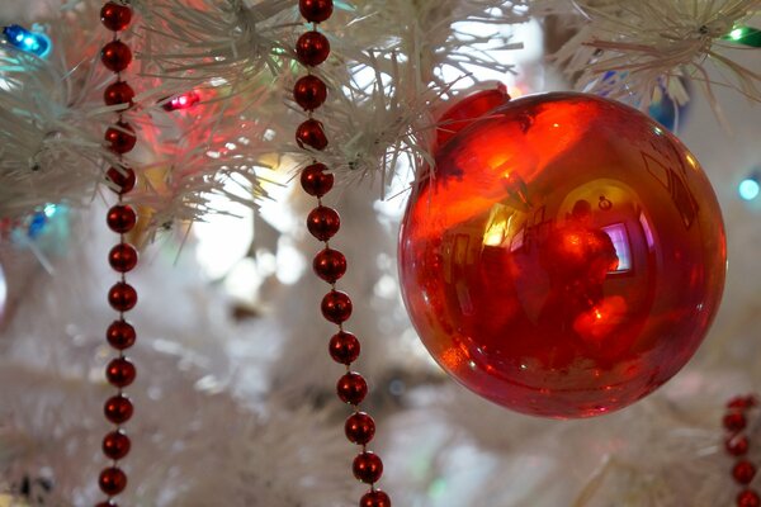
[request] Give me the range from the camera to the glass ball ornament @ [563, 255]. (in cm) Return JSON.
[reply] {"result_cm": 28.8}
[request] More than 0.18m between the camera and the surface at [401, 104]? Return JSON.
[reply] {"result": true}
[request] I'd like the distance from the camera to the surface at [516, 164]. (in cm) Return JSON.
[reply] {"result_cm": 29.5}
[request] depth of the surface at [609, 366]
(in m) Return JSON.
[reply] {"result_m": 0.293}
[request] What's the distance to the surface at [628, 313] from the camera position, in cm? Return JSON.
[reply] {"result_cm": 28.9}
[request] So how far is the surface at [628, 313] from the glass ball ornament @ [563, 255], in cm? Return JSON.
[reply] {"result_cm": 1.9}
